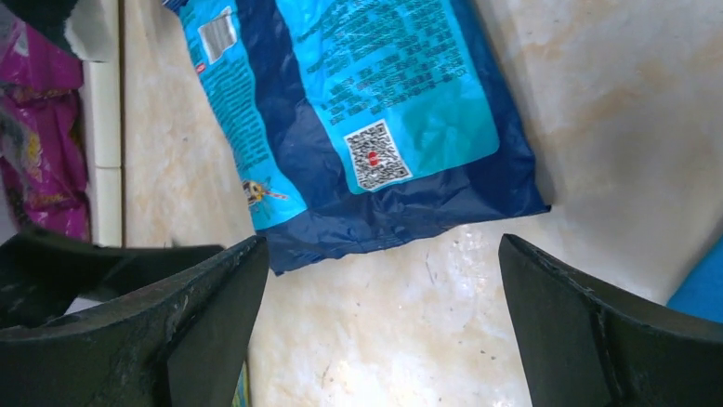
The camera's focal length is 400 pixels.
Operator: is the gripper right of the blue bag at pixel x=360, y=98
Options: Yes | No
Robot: Yes
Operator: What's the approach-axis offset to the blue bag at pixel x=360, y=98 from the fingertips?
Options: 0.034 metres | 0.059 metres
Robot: 0.059 metres
